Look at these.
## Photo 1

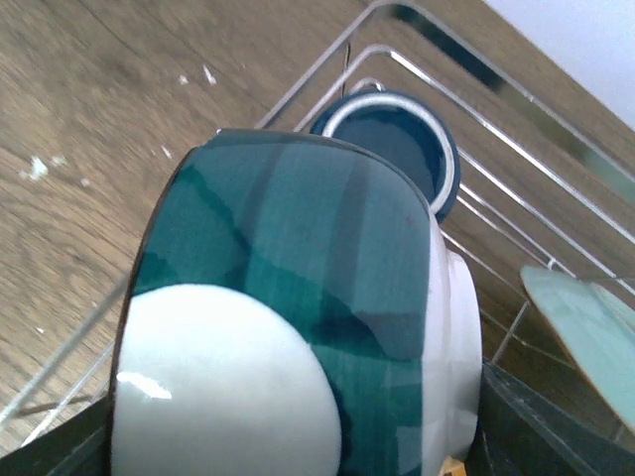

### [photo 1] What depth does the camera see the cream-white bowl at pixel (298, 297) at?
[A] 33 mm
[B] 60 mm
[B] 60 mm

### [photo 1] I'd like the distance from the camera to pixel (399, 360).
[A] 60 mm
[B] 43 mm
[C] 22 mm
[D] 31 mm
[A] 60 mm

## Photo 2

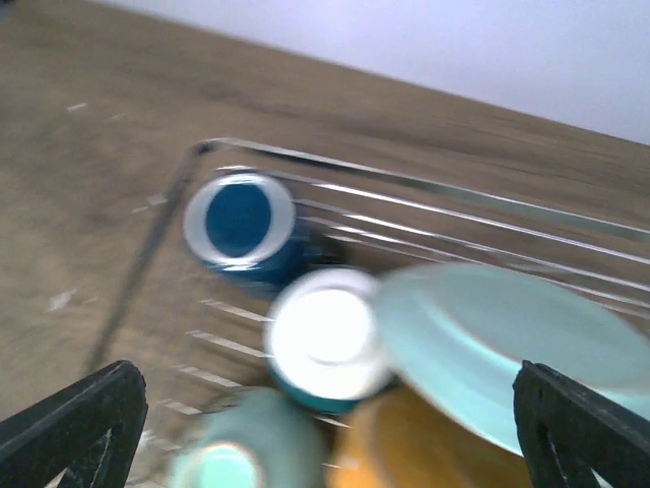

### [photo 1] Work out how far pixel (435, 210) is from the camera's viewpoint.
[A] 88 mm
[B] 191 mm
[B] 191 mm

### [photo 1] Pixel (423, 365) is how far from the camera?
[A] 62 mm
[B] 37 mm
[A] 62 mm

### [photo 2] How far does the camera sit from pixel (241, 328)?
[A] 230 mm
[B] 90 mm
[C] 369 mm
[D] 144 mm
[C] 369 mm

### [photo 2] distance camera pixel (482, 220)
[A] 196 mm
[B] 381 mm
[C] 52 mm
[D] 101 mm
[B] 381 mm

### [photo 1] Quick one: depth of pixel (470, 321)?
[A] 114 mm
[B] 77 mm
[B] 77 mm

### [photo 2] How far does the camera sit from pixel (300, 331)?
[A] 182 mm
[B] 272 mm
[B] 272 mm

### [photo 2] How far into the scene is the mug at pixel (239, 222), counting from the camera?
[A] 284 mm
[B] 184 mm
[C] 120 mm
[A] 284 mm

